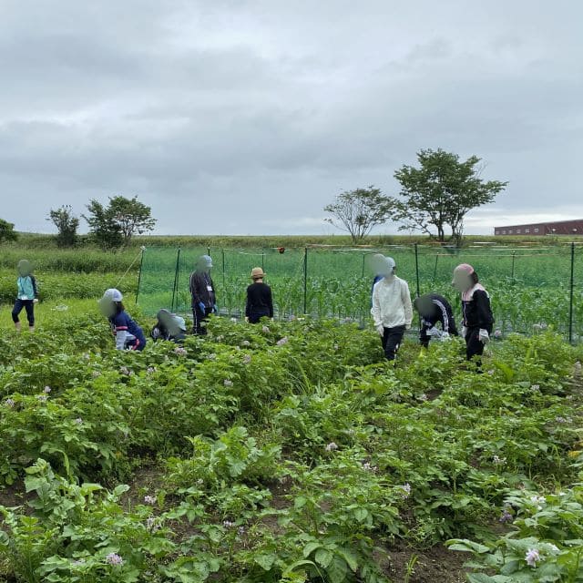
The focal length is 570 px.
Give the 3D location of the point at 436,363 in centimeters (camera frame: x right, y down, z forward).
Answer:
(176, 88, 686)

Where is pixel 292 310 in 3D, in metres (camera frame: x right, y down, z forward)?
(0.03, 0.41, 12.38)

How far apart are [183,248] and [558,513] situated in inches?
498

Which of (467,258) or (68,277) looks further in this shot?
(68,277)

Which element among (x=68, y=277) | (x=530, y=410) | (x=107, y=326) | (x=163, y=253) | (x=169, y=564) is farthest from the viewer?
(x=68, y=277)

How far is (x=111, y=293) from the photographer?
6957 mm

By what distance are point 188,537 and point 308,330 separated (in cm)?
506

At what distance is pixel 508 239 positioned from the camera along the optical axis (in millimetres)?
42844

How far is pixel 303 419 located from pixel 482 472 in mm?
1459

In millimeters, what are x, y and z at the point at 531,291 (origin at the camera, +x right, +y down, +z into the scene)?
(4811, -9, 11344)

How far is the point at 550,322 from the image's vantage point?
1016cm

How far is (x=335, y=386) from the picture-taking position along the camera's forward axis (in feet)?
19.2

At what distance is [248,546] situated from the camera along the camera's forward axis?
10.6 feet

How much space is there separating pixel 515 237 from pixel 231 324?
4384cm

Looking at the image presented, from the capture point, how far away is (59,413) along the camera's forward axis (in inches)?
149

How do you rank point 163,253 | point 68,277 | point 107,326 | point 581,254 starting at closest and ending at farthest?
point 107,326, point 581,254, point 163,253, point 68,277

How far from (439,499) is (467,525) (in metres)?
0.22

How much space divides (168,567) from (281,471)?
31.8 inches

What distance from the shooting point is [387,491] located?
303 centimetres

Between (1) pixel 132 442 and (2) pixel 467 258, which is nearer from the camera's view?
(1) pixel 132 442

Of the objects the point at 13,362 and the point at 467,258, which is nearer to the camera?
the point at 13,362

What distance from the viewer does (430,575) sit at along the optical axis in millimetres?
3141

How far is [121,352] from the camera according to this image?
20.2 ft
